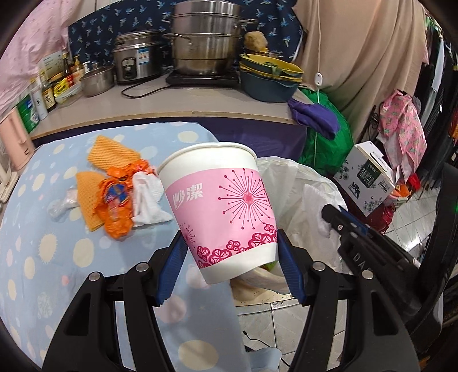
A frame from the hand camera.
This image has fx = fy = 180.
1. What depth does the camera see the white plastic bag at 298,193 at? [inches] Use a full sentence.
The white plastic bag at 298,193 sits 15.3in from the camera.
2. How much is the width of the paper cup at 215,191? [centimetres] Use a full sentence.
The true width of the paper cup at 215,191 is 6.1cm.
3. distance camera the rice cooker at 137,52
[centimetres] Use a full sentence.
The camera sees the rice cooker at 137,52 at a depth of 50.6cm.
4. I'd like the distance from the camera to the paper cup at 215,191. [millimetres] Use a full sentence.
The paper cup at 215,191 lies at roughly 102mm from the camera.
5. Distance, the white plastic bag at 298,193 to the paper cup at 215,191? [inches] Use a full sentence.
The segment joining the white plastic bag at 298,193 and the paper cup at 215,191 has a length of 13.0in.
